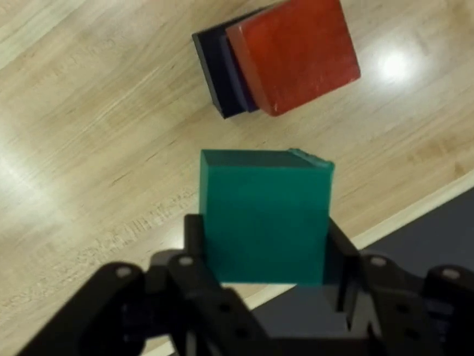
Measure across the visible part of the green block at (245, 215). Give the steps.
Actual size ≈ 4.6 cm
Edge pixels: (200, 214), (328, 218)
Size in the image = sqrt((328 - 200)^2 + (218 - 214)^2) = 128 px
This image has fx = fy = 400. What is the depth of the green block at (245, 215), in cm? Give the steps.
Depth = focal length * actual size / size in the image = 400 * 4.6 / 128 = 14.4 cm
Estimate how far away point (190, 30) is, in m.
0.35
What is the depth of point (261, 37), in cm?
19.9
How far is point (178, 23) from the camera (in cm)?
35.1
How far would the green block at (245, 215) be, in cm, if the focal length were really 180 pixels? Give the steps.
Depth = focal length * actual size / size in the image = 180 * 4.6 / 128 = 6.5 cm
